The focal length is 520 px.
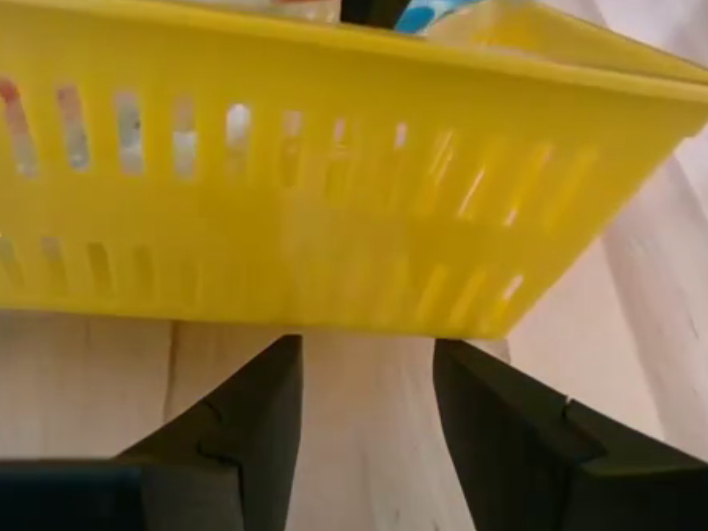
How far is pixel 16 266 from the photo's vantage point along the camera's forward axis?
9.0 cm

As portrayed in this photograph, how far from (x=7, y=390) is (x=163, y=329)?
36 mm

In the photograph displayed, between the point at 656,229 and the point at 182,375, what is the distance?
0.163m

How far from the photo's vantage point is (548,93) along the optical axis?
76 mm

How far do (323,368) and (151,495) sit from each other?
93 mm

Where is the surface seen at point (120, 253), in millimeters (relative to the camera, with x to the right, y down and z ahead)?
(-41, -2, 88)

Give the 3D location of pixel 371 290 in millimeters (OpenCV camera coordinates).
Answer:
(3, 5, 101)

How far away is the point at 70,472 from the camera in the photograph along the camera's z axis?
3.4 cm

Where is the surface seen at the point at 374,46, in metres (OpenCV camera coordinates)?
(0.003, -0.029, 0.068)

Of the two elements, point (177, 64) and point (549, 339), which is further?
point (549, 339)

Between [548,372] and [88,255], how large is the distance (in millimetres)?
119

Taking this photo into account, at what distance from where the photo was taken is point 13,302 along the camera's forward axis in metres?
0.093

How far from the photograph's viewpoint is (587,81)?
0.074 metres

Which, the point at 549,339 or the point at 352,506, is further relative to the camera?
the point at 549,339

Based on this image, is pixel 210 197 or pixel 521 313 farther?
pixel 521 313

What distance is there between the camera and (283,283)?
3.83 inches

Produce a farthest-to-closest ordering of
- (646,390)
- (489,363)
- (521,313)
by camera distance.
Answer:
(646,390), (521,313), (489,363)

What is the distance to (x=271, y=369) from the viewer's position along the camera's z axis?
8.8 cm

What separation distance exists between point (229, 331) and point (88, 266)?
0.046 m

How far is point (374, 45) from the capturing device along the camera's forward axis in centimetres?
6.8

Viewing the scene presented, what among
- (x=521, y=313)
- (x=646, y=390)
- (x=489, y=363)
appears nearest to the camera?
(x=489, y=363)

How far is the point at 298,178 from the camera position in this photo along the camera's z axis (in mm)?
81

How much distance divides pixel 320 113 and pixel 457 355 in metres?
0.049
